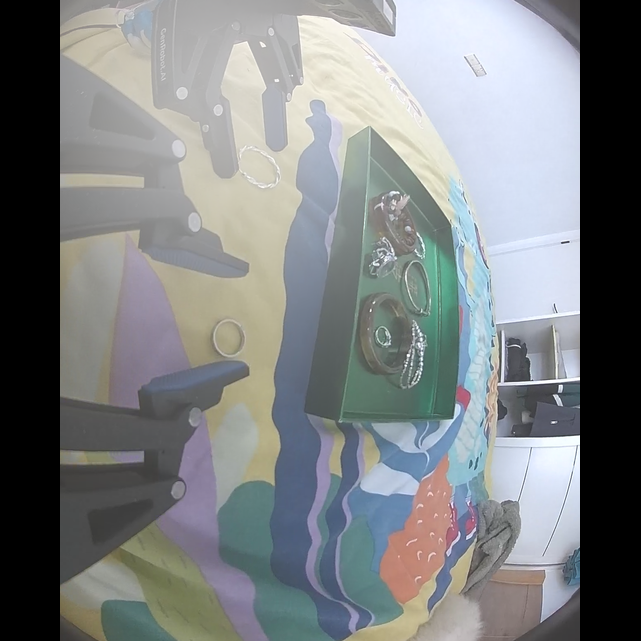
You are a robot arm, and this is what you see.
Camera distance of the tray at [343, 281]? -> About 7.0 in from the camera.
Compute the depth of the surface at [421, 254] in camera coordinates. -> That's 12.5 in.
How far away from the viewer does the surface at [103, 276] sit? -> That's 3.3 in.
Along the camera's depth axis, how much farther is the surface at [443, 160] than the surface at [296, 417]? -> 18.7 in.
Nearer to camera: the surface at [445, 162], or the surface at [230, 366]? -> That's the surface at [230, 366].
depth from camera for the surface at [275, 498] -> The camera is 4.9 in from the surface at [275, 498].
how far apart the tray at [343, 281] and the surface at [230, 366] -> roughly 4.0 in
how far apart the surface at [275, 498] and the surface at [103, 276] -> 6.1 in or so.
